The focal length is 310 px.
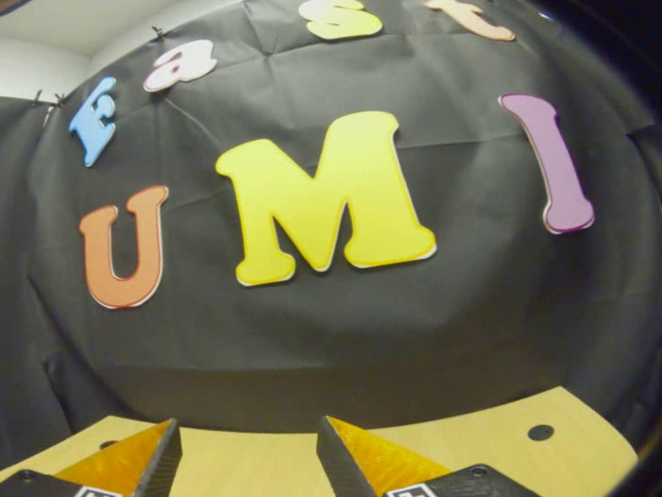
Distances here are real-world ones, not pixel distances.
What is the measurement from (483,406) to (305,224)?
53.2 cm

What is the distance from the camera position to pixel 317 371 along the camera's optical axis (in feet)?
1.73

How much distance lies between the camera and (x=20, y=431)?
0.36 meters

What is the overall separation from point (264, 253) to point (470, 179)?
0.43 m

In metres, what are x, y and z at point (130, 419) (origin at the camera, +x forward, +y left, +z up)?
(0.534, 0.477, -0.471)

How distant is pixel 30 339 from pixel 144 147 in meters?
0.69

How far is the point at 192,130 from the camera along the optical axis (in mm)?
677

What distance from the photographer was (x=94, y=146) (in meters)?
0.68

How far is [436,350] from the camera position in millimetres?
510

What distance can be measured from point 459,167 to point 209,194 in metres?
0.52

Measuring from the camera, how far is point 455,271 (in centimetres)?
52.5

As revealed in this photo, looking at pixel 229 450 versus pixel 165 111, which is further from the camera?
pixel 165 111

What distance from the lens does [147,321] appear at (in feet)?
1.93

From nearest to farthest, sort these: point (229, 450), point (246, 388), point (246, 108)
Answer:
point (229, 450) < point (246, 388) < point (246, 108)

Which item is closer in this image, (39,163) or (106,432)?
(106,432)

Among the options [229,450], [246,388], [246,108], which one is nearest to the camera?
[229,450]

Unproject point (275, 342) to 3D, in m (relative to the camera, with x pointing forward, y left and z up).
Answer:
(0.544, 0.099, -0.196)

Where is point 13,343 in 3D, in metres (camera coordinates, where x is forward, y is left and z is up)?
(0.451, 0.815, -0.235)

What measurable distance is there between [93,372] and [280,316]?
545mm

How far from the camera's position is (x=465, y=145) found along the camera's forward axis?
1.820ft

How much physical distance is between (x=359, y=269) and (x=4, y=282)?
90.8 centimetres

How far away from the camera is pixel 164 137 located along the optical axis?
2.254 feet
